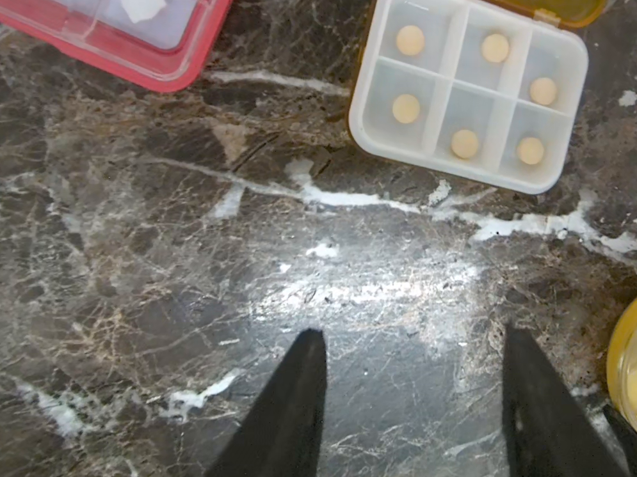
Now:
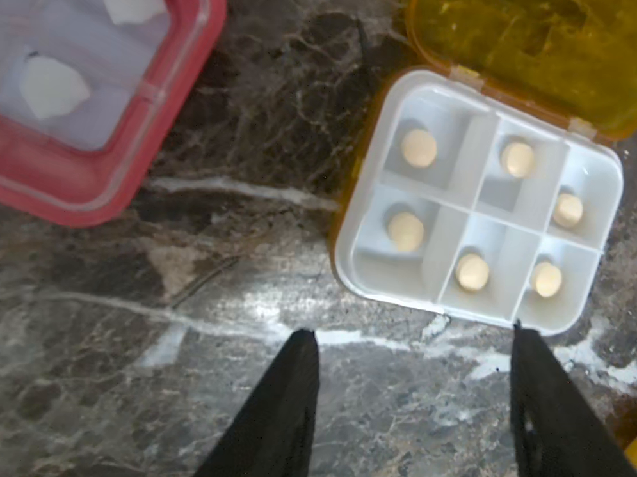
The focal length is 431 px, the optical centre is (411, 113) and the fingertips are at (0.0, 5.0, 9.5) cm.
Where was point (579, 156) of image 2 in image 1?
[547, 42]
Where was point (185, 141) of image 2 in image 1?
[233, 44]
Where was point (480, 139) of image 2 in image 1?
[459, 30]
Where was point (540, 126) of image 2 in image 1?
[508, 16]
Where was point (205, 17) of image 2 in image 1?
out of view
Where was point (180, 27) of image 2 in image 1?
out of view
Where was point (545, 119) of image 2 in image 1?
[512, 10]
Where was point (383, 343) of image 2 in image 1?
[397, 205]
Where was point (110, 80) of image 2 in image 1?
out of view
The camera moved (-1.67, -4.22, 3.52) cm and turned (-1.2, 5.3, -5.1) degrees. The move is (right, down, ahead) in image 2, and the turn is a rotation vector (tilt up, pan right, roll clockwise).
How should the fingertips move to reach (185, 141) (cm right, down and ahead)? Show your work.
Same point in image 1: (233, 44)
Lens distortion: small
With the camera's turn undone = (233, 44) rotated by (1.2, -5.3, 5.1) degrees = (191, 13)
Disparity in y = 13 - 141 = -128 px
Pixels from centre = 13 - 113 = -100 px
Depth = (focal length * move down - pixels from centre * move ahead) / disparity = (431 * (-4.22) - (-100) * 3.52) / (-128) = (-1818.82 - (-352)) / (-128) = -1466.82 / (-128) = 11.5 cm
Right of the camera = (x - centre x) * depth / focal length = (185 - 411) * 11.5 / 431 = -6.0 cm
Down from the camera = (y - centre y) * depth / focal length = (141 - 113) * 11.5 / 431 = 0.7 cm
Offset = (right, down, depth) - fingertips = (-6.0, 0.7, 11.5) - (0.0, 5.0, 9.5) = (-6.0, -4.3, 2.0) cm
Between the fingers? no
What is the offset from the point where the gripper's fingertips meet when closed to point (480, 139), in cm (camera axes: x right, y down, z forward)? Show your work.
Same point in image 1: (459, 30)
Lens distortion: small
With the camera's turn undone = (459, 30) rotated by (1.2, -5.3, 5.1) degrees = (427, 24)
Disparity in y = 24 - 139 = -115 px
Pixels from centre = 24 - 113 = -89 px
Depth = (focal length * move down - pixels from centre * move ahead) / disparity = (431 * (-4.22) - (-89) * 3.52) / (-115) = (-1818.82 - (-313.28)) / (-115) = -1505.54 / (-115) = 13.1 cm
Right of the camera = (x - centre x) * depth / focal length = (480 - 411) * 13.1 / 431 = 2.1 cm
Down from the camera = (y - centre y) * depth / focal length = (139 - 113) * 13.1 / 431 = 0.8 cm
Offset = (right, down, depth) - fingertips = (2.1, 0.8, 13.1) - (0.0, 5.0, 9.5) = (2.1, -4.2, 3.6) cm
Between the fingers? no
